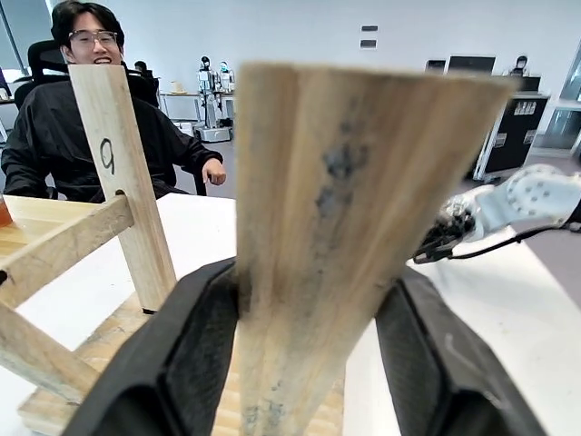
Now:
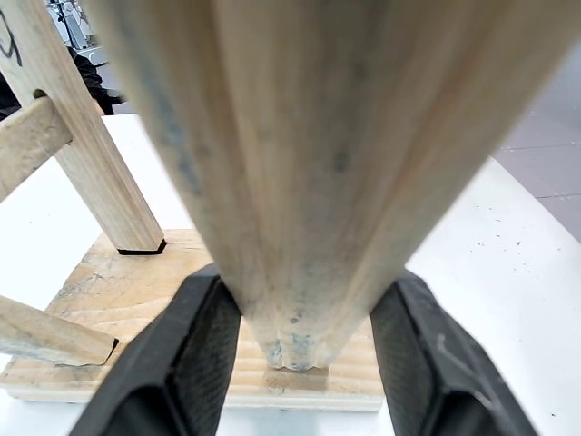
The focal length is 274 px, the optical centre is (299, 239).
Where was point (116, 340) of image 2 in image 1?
out of view
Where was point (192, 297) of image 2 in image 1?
on the gripper
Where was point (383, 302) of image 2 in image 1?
on the gripper
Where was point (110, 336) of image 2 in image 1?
out of view
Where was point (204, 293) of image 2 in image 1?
on the gripper
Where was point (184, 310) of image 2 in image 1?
on the gripper
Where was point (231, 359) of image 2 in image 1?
on the gripper
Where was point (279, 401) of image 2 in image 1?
out of view
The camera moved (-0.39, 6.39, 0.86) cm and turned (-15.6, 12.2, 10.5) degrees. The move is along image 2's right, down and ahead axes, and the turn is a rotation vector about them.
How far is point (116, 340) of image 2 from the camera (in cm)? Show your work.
Same point in image 1: out of view, so can't triangulate
Estimated depth: about 14.9 cm
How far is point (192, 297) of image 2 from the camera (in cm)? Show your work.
Same point in image 1: it moves with the camera, so can't triangulate
Estimated depth: about 6.6 cm
